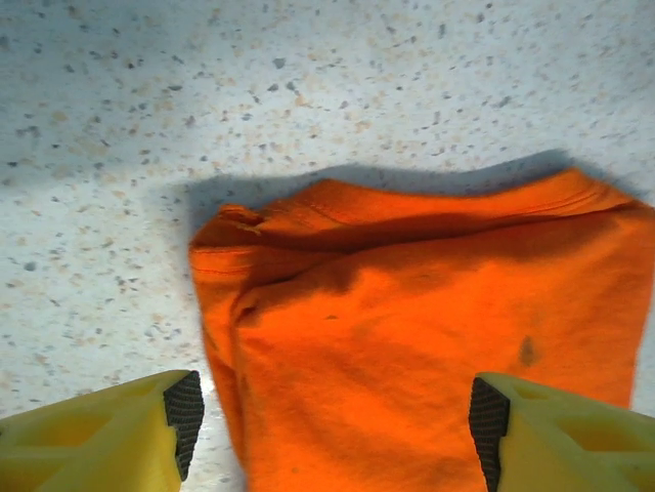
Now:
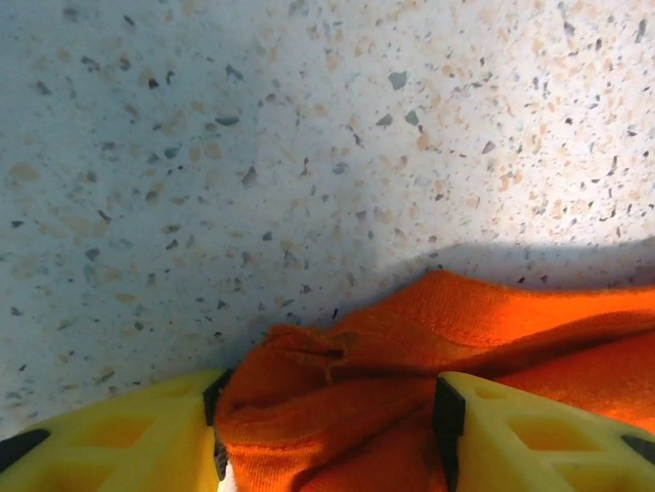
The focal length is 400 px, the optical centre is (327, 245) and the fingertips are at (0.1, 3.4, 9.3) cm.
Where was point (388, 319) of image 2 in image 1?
[291, 204]
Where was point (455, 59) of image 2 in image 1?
[316, 50]
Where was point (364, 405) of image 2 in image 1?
[280, 259]
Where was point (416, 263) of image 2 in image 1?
[302, 179]
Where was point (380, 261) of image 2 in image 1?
[277, 177]
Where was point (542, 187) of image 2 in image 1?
[386, 131]
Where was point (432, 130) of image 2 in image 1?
[305, 94]
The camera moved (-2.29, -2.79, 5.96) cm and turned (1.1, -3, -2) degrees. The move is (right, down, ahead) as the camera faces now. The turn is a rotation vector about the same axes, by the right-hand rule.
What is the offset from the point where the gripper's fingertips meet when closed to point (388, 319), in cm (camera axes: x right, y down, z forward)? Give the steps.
In image 1: (291, 204)
Lens distortion: small
Without the rotation = (291, 204) rotated by (-1.1, 3, 2) degrees = (313, 211)
Disparity in y = 211 - 319 = -108 px
Pixels from centre = 211 - 245 = -34 px
Depth = (focal length * move down - pixels from centre * move ahead) / disparity = (400 * (-2.79) - (-34) * 5.96) / (-108) = (-1116 - (-202.64)) / (-108) = -913.36 / (-108) = 8.5 cm
Right of the camera = (x - centre x) * depth / focal length = (388 - 327) * 8.5 / 400 = 1.3 cm
Down from the camera = (y - centre y) * depth / focal length = (319 - 245) * 8.5 / 400 = 1.6 cm
Offset = (right, down, depth) - fingertips = (1.3, 1.6, 8.5) - (0.1, 3.4, 9.3) = (1.2, -1.8, -0.8) cm
If I closed now, would that point be between the fingertips? no
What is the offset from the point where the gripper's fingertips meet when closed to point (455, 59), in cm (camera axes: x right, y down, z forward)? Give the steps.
In image 1: (316, 50)
Lens distortion: small
Without the rotation = (316, 50) rotated by (-1.1, 3, 2) degrees = (344, 59)
Disparity in x = 344 - 455 = -111 px
Pixels from centre = 344 - 327 = 17 px
Depth = (focal length * move right - pixels from centre * move ahead) / disparity = (400 * (-2.29) - 17 * 5.96) / (-111) = (-916 - 101.32) / (-111) = -1017.32 / (-111) = 9.2 cm
Right of the camera = (x - centre x) * depth / focal length = (455 - 327) * 9.2 / 400 = 2.9 cm
Down from the camera = (y - centre y) * depth / focal length = (59 - 245) * 9.2 / 400 = -4.3 cm
Offset = (right, down, depth) - fingertips = (2.9, -4.3, 9.2) - (0.1, 3.4, 9.3) = (2.8, -7.7, -0.1) cm
If I closed now, would that point be between the fingertips? no
